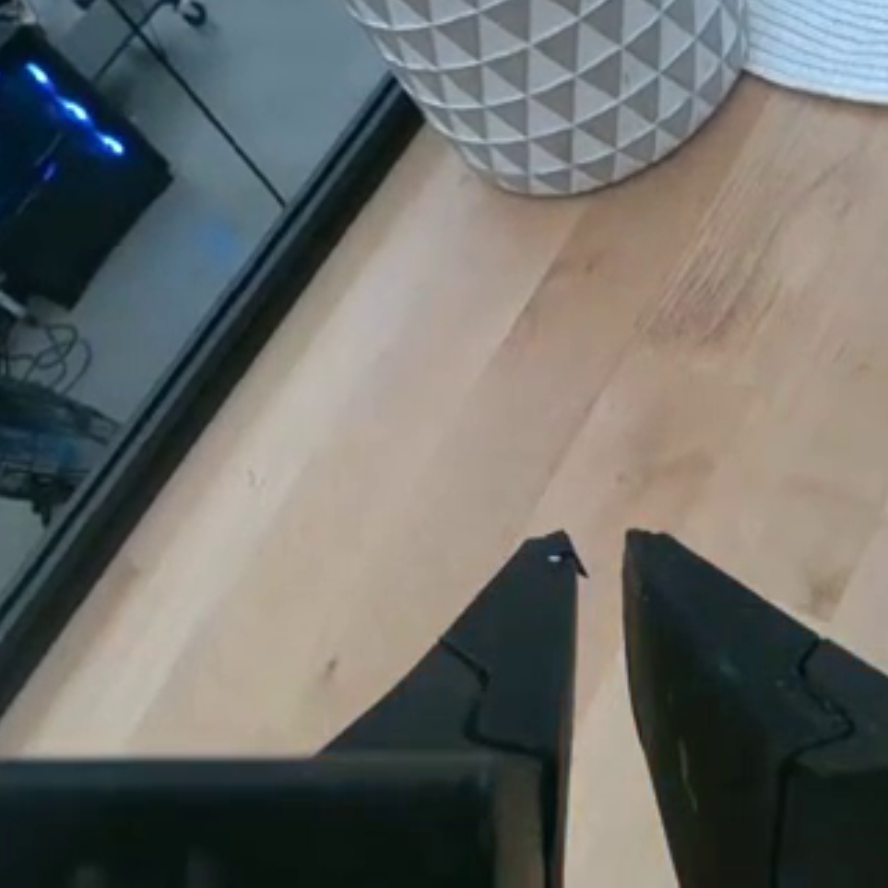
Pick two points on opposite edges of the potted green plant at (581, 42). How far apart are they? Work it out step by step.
True size ≈ 13.3 cm
Endpoints: (374, 42), (745, 42)
Size in the image = 745 - 374 = 371 px
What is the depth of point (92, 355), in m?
2.15
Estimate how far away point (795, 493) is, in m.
0.24
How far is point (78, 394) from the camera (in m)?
2.08
